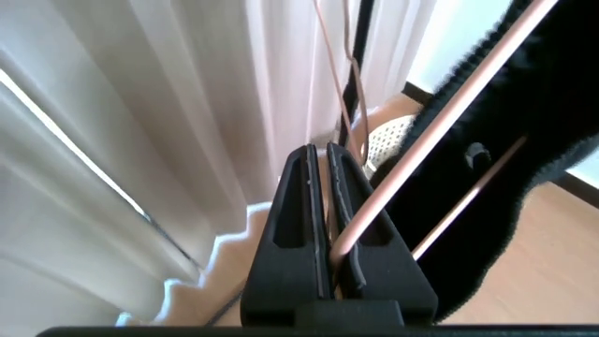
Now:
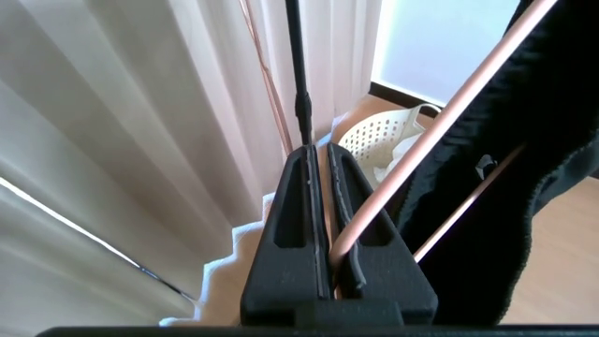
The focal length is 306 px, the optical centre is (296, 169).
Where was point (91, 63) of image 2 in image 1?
[149, 20]
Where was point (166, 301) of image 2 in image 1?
[174, 264]
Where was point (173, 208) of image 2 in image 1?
[198, 176]
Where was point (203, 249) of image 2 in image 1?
[218, 219]
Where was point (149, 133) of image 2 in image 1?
[189, 99]
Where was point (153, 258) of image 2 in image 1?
[171, 221]
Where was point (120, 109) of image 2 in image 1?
[167, 70]
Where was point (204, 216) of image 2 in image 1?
[224, 189]
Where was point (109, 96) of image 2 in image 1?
[159, 56]
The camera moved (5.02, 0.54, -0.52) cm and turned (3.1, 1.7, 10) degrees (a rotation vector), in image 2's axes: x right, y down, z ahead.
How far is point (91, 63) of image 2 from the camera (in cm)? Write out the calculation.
Match in image 1: (149, 20)
Lens distortion: small
Without the rotation = (149, 20) rotated by (-3.1, -1.7, -10) degrees = (119, 66)
Disparity in x = 119 - 91 = 28 px
Pixels from centre = 119 - 296 = -177 px
Depth = (focal length * move right - pixels from centre * move ahead) / disparity = (306 * 5.02 - (-177) * (-0.52)) / 28 = (1536.12 - 92.04) / 28 = 1444.08 / 28 = 51.6 cm
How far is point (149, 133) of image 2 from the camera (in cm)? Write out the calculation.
Match in image 1: (189, 99)
Lens distortion: small
Without the rotation = (189, 99) rotated by (-3.1, -1.7, -10) degrees = (171, 136)
Disparity in x = 171 - 149 = 22 px
Pixels from centre = 171 - 296 = -125 px
Depth = (focal length * move right - pixels from centre * move ahead) / disparity = (306 * 5.02 - (-125) * (-0.52)) / 22 = (1536.12 - 65) / 22 = 1471.12 / 22 = 66.9 cm
